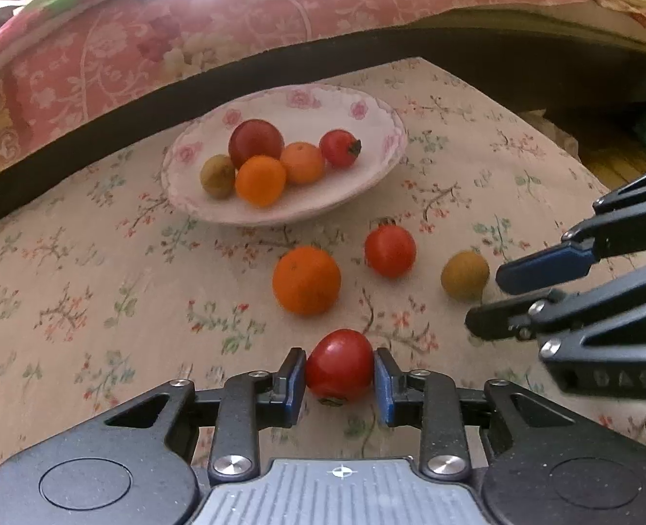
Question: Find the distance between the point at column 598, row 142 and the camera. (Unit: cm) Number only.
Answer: 71.8

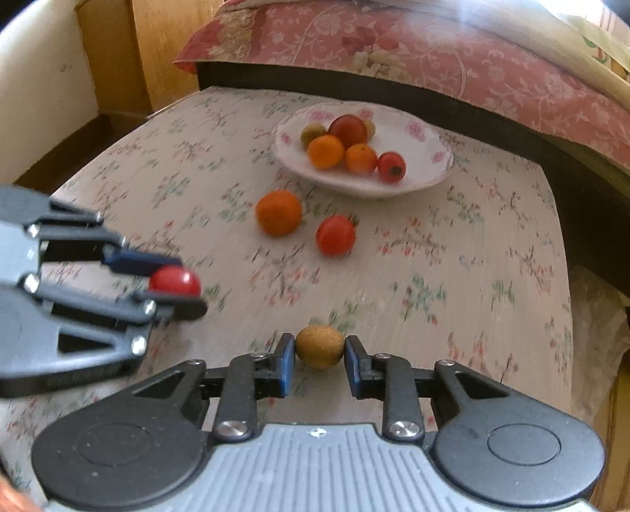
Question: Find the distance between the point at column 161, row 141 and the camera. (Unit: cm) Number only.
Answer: 32.6

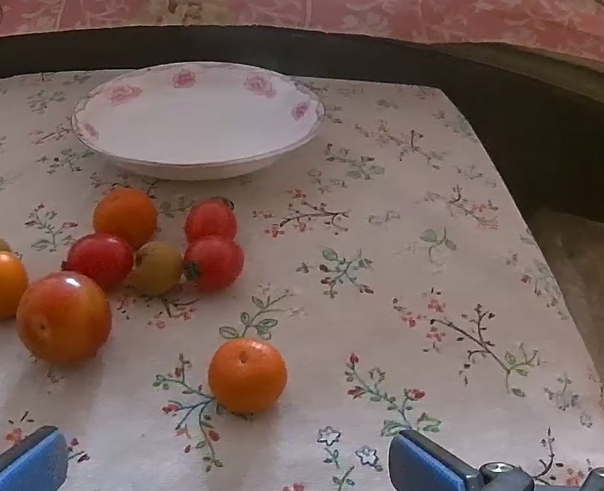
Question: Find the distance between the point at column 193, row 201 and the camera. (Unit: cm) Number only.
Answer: 31.7

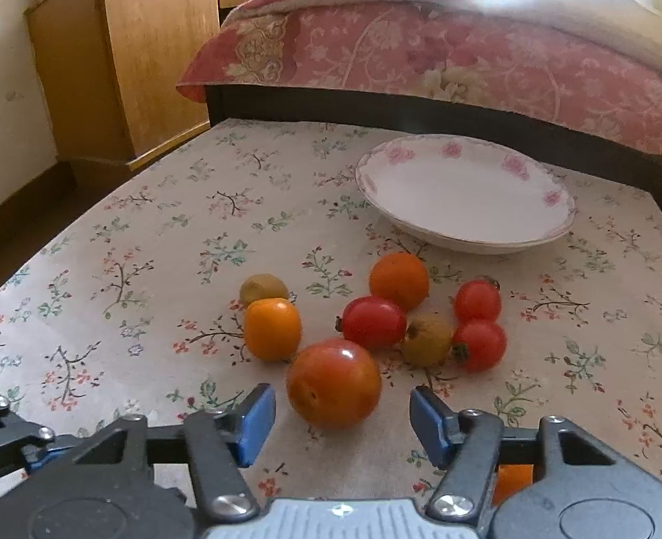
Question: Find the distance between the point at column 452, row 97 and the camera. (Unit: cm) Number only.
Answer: 37.7

